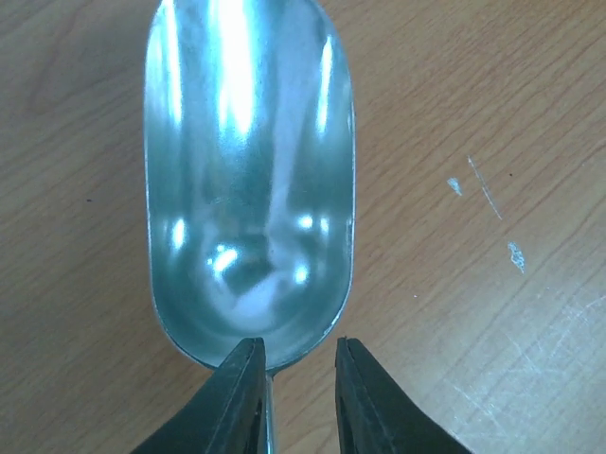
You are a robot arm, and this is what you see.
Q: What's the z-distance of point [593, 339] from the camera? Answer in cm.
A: Approx. 15.1 centimeters
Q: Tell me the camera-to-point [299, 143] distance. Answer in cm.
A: Approx. 13.8 centimeters
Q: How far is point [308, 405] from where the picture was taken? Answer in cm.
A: Approx. 13.6 centimeters
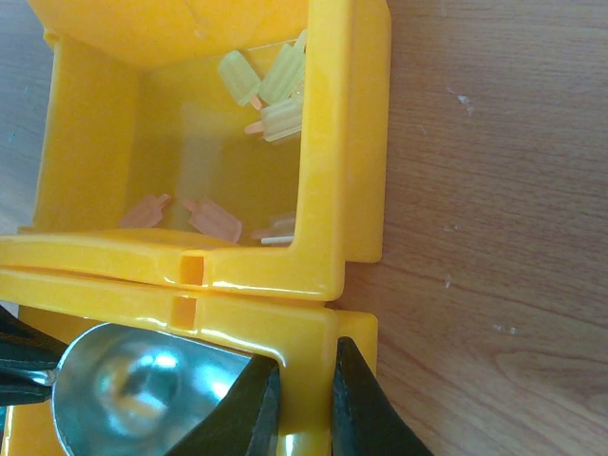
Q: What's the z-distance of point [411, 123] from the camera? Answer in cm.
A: Approx. 14.5 centimeters
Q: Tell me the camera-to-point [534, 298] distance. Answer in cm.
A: Approx. 12.0 centimeters
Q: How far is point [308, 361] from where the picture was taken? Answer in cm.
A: Approx. 7.5 centimeters
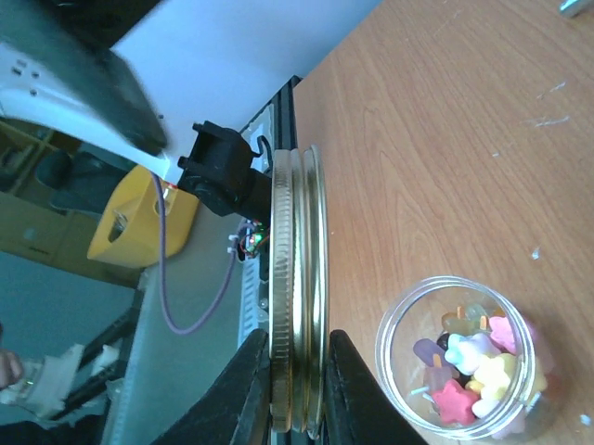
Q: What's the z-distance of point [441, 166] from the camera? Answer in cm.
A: Approx. 32.3 centimeters
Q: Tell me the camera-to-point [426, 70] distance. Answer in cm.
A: Approx. 39.3 centimeters
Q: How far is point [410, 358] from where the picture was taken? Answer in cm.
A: Approx. 27.0 centimeters
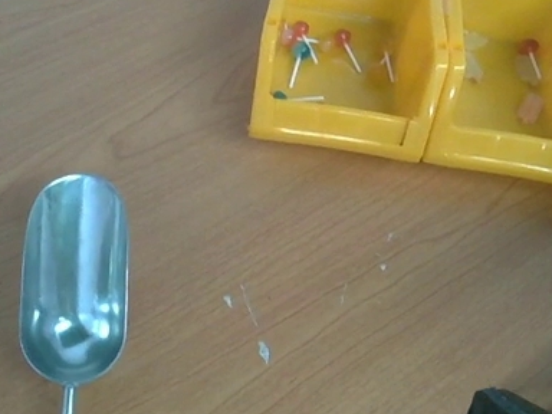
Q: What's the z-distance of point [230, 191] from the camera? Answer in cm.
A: Approx. 39.7 centimeters
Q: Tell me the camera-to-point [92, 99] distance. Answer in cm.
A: Approx. 42.2 centimeters
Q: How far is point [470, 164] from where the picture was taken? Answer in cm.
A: Approx. 40.6 centimeters
